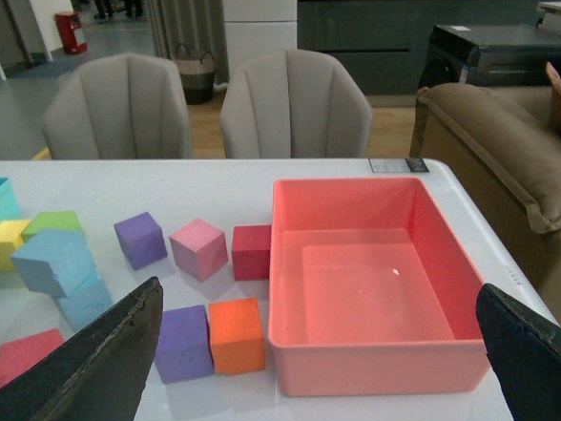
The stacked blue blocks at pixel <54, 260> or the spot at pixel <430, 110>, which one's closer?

The stacked blue blocks at pixel <54, 260>.

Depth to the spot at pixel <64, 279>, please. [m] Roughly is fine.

About 0.46 m.

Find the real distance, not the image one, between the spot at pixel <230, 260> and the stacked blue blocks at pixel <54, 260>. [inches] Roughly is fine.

About 10 in.

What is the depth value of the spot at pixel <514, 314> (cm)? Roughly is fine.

About 8 cm.

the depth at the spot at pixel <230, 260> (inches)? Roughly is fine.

About 24 in.

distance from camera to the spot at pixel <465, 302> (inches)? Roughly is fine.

About 18 in.

